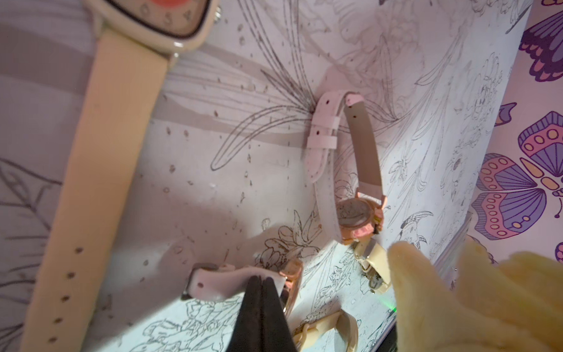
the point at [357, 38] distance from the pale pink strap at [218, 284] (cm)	13.1
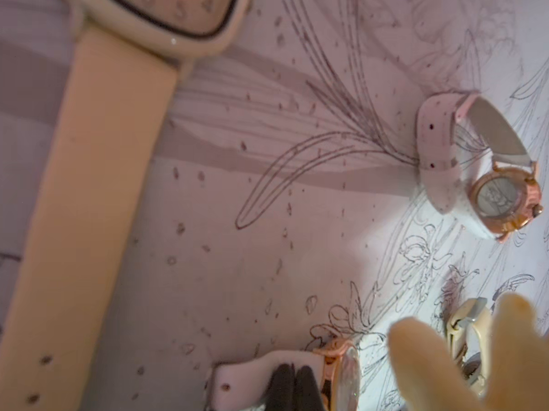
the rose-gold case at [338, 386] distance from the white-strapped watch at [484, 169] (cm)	10.4
